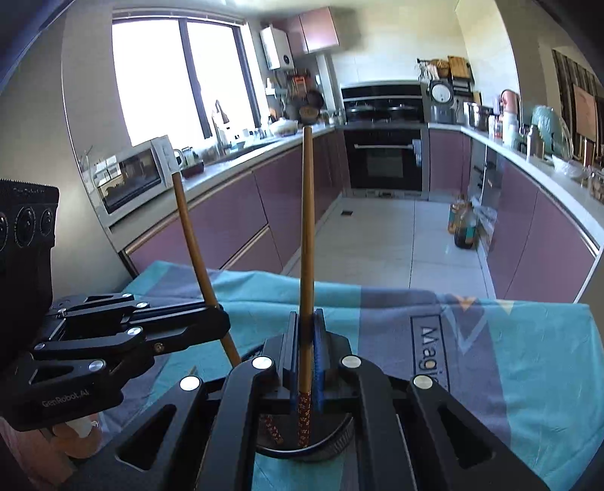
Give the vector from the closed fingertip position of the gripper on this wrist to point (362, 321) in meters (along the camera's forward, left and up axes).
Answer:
(0.146, -0.072, -0.037)

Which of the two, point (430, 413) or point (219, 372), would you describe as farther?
point (219, 372)

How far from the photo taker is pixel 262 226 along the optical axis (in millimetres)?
1241

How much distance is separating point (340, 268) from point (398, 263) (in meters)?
0.397

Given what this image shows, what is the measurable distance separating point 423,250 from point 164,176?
5.401 ft

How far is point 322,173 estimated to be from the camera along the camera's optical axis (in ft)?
6.524

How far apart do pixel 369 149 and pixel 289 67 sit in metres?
1.303

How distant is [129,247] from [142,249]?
49 mm

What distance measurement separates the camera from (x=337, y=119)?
221.1cm

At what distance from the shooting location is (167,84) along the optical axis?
1.055m

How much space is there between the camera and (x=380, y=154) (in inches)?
79.63

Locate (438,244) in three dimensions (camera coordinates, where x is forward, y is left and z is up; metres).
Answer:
(1.535, -1.009, 0.129)

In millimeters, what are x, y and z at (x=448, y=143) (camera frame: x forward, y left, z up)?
(1635, -1336, 1095)

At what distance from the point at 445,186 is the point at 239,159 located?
193.8cm

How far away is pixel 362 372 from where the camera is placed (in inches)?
2.80

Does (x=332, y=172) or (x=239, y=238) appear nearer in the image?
(x=239, y=238)

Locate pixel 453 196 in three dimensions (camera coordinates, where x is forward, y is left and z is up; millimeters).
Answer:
(1934, -1520, 669)

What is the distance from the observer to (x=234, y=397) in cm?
5.5

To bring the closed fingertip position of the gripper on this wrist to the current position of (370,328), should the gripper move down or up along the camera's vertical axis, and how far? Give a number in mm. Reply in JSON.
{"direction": "down", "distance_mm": 44}

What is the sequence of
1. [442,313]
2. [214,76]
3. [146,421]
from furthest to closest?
1. [214,76]
2. [442,313]
3. [146,421]

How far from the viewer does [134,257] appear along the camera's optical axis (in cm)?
59.8

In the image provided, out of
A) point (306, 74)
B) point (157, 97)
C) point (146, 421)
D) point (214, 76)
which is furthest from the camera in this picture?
point (306, 74)

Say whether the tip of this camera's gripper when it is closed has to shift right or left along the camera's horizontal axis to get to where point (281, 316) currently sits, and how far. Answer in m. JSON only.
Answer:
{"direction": "left", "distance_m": 0.030}

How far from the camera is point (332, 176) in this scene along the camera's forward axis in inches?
87.60

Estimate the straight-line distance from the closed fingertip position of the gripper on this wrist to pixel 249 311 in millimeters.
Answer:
208

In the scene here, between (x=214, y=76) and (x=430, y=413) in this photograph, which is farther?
(x=214, y=76)

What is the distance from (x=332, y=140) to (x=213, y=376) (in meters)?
2.320
